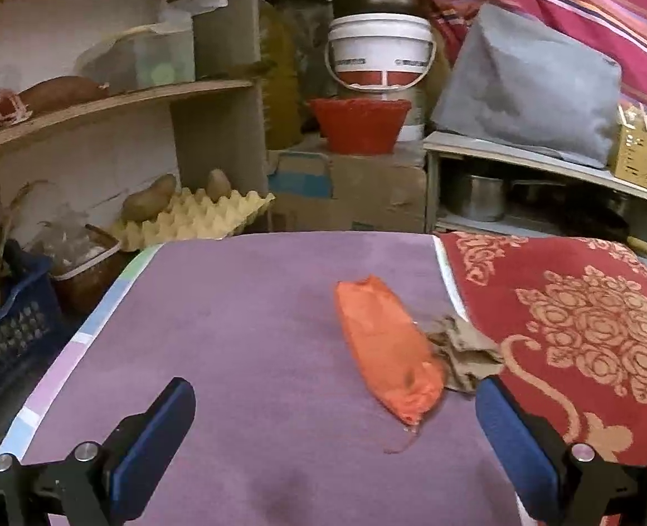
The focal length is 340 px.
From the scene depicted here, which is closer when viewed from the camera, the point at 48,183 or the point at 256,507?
the point at 256,507

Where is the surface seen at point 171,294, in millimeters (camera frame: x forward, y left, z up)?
(326, 155, -30)

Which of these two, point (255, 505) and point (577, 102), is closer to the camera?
point (255, 505)

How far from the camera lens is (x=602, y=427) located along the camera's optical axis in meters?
0.156

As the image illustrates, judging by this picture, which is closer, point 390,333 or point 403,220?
point 390,333

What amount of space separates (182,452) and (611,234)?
2.991 ft

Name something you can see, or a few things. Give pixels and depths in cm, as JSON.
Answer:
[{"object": "orange wrapper", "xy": [387, 354], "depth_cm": 23.8}, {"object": "purple cloth", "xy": [250, 320], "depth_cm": 28.5}]

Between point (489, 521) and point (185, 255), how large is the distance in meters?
0.397

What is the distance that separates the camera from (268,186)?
2.539ft

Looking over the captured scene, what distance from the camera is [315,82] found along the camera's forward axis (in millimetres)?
946

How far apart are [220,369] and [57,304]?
289mm

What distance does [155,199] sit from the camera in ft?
2.127

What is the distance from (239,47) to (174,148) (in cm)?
31.8

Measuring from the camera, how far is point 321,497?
151mm

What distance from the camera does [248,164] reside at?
740 mm

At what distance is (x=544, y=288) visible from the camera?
1.002 feet

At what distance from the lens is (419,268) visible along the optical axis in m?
0.341

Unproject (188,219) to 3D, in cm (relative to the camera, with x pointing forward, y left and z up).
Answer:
(64.5, 26.7, 8.9)
